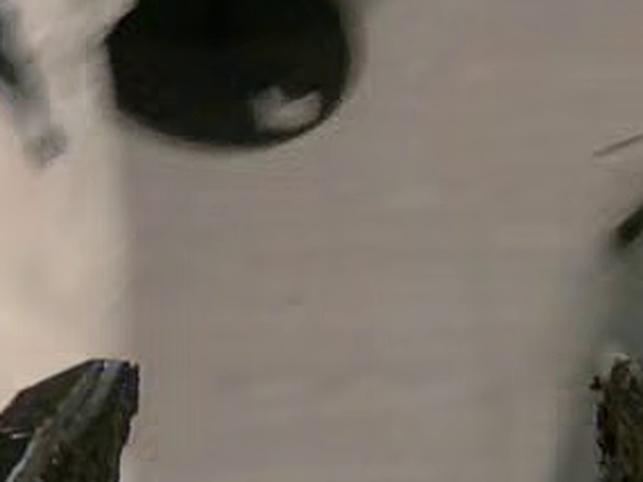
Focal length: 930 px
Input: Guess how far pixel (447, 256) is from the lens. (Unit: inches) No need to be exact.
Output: I'd estimate 37in.
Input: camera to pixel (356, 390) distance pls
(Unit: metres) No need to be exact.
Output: Roughly 0.86m.
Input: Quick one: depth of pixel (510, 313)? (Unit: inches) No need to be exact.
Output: About 36in.
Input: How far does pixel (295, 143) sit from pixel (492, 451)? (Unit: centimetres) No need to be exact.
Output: They're about 36cm apart.
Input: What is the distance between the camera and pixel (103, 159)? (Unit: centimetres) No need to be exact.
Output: It's 43cm away.
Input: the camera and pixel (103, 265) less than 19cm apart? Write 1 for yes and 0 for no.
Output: 0
